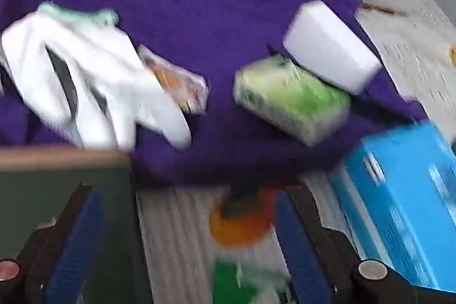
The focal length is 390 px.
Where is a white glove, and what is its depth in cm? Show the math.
Pixel: (78, 72)
Opposite edges: (53, 128), (135, 51)
Apparent size = √((135 − 53)² + (128 − 51)²) = 112 px
Physical size ≈ 7.5 cm
Distance from the camera = focal length × physical size / apparent size = 390 × 7.5 / 112 = 26.1 cm
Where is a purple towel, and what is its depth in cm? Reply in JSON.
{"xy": [210, 17], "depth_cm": 36.7}
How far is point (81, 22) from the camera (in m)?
0.278
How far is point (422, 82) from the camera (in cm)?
38.6
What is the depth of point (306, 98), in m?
0.267
